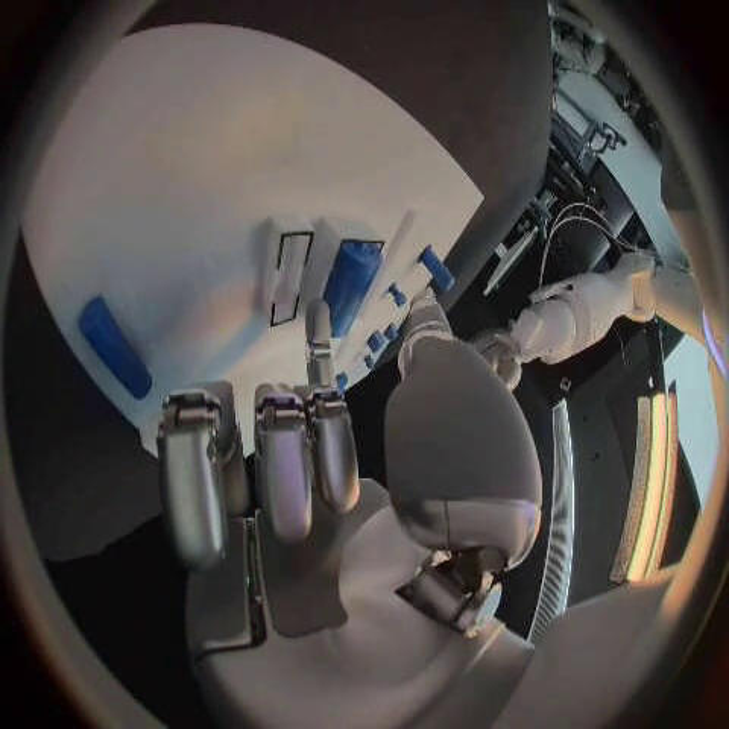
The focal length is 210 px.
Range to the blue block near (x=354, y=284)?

0.128 metres

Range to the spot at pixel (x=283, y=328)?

0.158 metres

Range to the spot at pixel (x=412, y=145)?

0.107 metres

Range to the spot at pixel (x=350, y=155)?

0.091 metres

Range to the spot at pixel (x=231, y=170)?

0.061 metres

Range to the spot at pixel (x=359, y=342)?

0.290 metres

